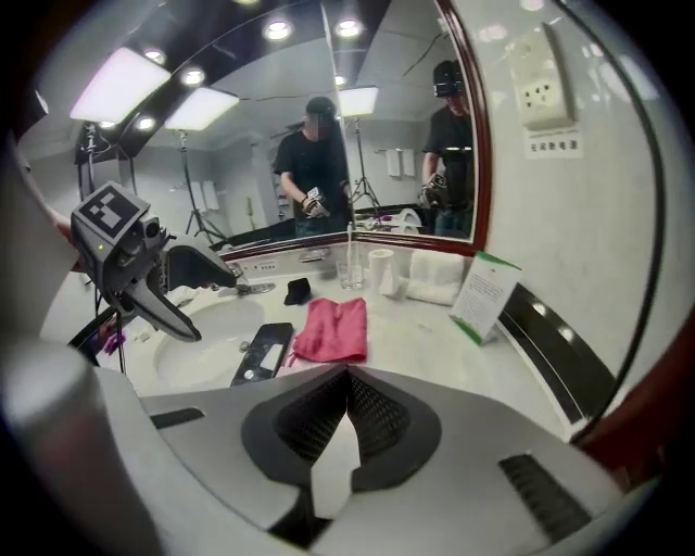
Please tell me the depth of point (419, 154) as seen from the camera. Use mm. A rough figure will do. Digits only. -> 1817
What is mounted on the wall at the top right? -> A power socket
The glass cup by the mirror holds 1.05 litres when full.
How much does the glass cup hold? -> The glass cup holds 1.05 litres when full.
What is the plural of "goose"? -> Geese
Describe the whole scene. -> A gripper's jaws reach over a pale counter holding a pink cloth, a dark flat object, a rolled white towel and a standing card beside a sink. A second gripper with a black-and-white marker is on the left. The mirror behind reflects a person in dark clothes and bright studio lights.
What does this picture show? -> A fisheye view from a gripper over a bathroom counter with a sink, a pink cloth and a large mirror.
